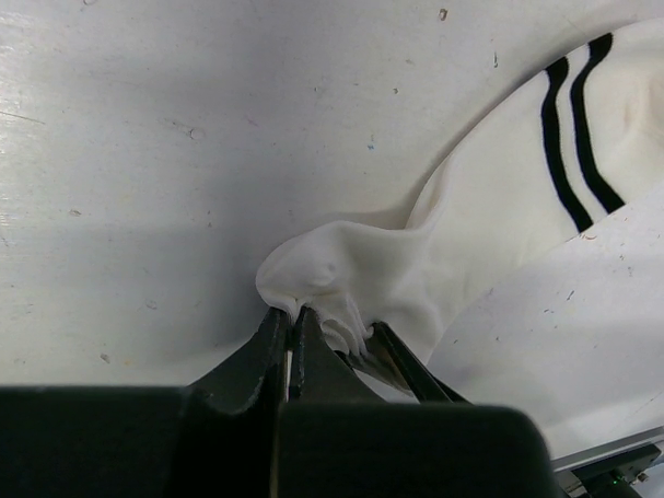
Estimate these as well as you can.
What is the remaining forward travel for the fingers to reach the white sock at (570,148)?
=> approx. 5.4 cm
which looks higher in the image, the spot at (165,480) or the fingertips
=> the fingertips
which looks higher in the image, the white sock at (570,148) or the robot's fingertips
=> the white sock at (570,148)
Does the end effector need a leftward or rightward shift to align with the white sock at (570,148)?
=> right
